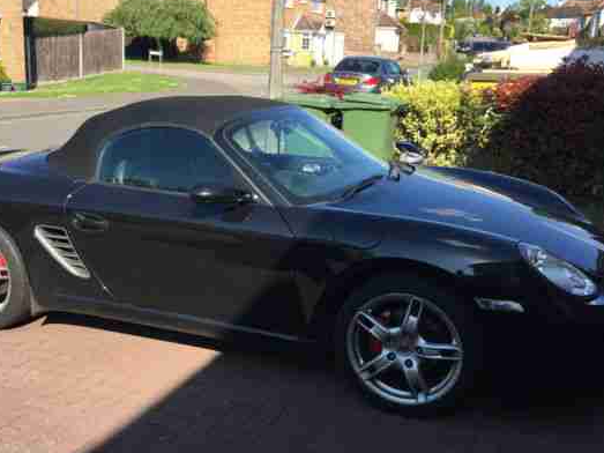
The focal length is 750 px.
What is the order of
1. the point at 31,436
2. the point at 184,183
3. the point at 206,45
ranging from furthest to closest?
the point at 206,45
the point at 184,183
the point at 31,436

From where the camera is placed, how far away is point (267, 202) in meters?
3.84

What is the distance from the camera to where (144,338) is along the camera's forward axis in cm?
450

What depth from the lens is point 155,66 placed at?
44743 millimetres

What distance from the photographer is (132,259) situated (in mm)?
4068

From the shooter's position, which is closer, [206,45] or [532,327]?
[532,327]

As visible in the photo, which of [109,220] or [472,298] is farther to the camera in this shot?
[109,220]

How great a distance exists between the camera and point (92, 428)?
3453 mm

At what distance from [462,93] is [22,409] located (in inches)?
291

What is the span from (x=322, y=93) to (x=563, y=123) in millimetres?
15530

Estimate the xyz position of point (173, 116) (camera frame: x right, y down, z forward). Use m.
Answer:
(-0.73, -0.63, 4.23)

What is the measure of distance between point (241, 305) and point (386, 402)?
88cm

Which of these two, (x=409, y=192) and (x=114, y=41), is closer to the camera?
(x=409, y=192)

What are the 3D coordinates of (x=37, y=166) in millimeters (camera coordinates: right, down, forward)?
(-1629, -367, 4525)

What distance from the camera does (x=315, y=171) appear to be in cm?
435

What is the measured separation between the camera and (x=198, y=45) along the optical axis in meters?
54.1

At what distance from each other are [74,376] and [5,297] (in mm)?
932

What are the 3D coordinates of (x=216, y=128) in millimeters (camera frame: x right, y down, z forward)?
(-469, -535, 4082)

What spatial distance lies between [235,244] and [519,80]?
6636mm

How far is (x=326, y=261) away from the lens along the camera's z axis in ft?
12.0

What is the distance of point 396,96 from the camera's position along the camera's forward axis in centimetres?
991

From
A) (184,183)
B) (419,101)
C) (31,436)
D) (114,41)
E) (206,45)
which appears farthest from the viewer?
(206,45)

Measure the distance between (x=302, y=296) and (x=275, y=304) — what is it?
0.16 metres
